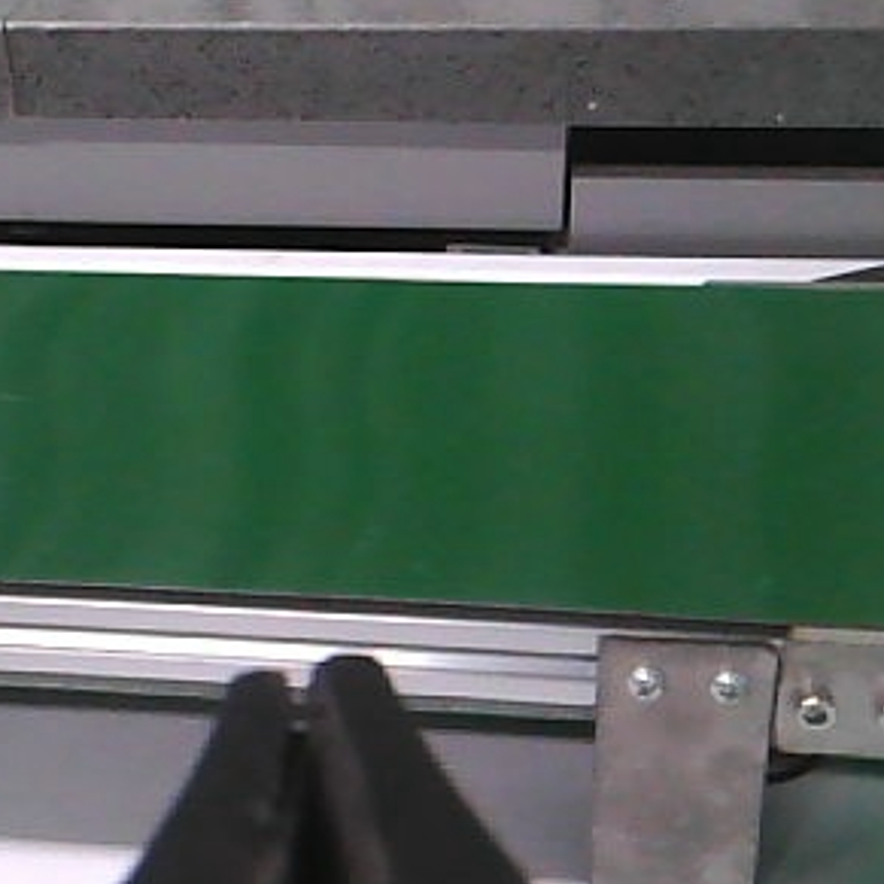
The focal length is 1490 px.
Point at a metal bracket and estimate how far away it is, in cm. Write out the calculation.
Position in the image: (681, 700)
Endpoints: (597, 765), (764, 773)
Size in the image = sqrt((764 - 597)**2 + (773 - 765)**2) = 167 px
Actual size ~ 3.2 cm
Distance from the camera = focal length * actual size / size in the image = 1490 * 3.2 / 167 = 28.6 cm
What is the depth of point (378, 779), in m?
0.092
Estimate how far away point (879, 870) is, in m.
0.321
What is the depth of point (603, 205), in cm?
60.1
